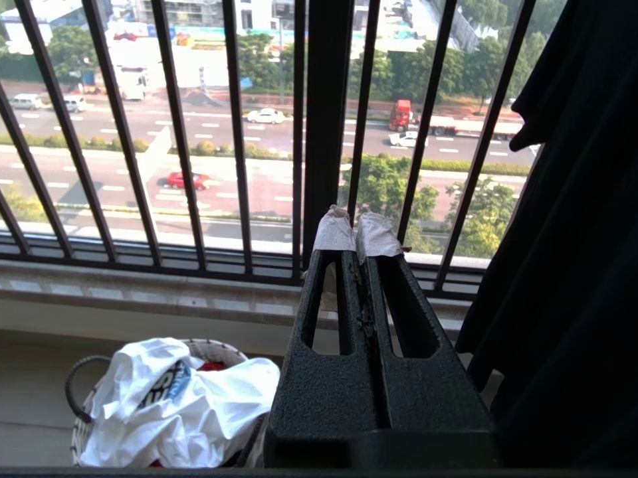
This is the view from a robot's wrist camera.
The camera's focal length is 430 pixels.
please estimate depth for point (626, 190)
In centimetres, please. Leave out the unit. 40.6
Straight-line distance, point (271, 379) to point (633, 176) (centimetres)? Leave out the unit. 70.7
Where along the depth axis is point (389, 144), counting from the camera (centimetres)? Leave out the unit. 91.9
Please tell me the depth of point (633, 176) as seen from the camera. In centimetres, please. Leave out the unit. 39.5
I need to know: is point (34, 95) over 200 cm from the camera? No.
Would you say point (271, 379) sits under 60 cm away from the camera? No.
